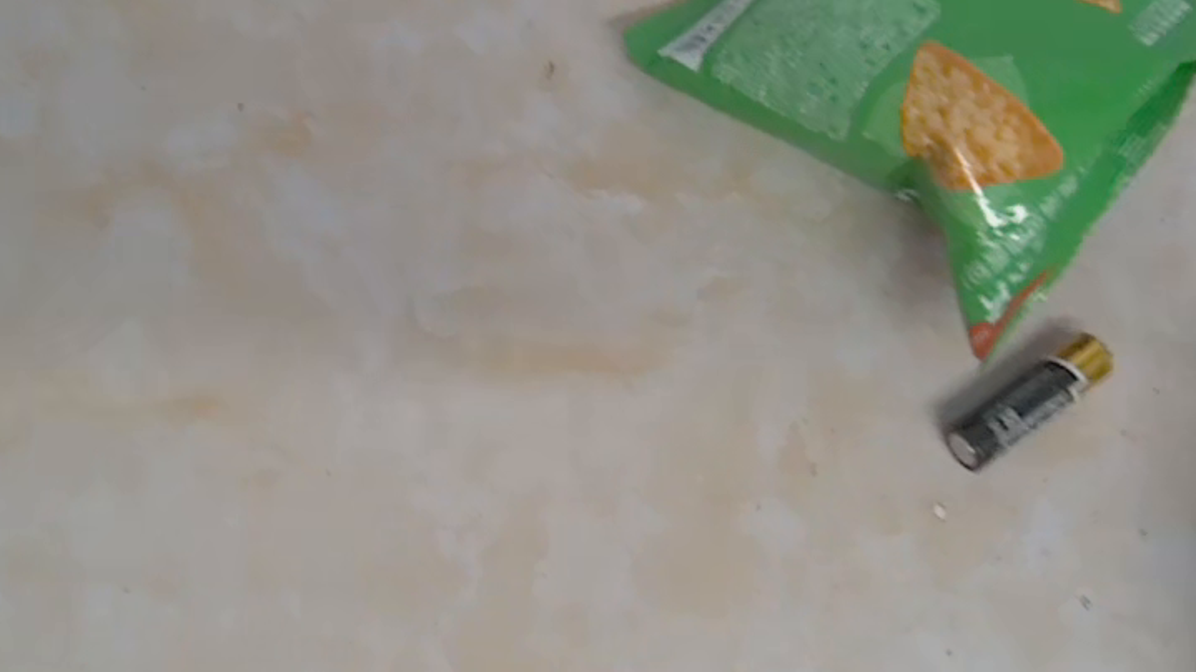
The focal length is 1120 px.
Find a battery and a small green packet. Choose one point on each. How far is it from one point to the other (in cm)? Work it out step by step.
Battery: pixel (1052, 378), depth ≈ 29.9 cm
Small green packet: pixel (952, 30), depth ≈ 27.4 cm
Difference in the image plane ≈ 8.8 cm
Depth difference = 29.9 - 27.4 = 2.5 cm
Straight-line distance = sqrt(difference in the image plane^2 + depth difference^2) = sqrt(8.8^2 + 2.5^2) = 9.1 cm
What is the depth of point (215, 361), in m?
0.288
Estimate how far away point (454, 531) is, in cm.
28.5
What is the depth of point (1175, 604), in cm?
30.2
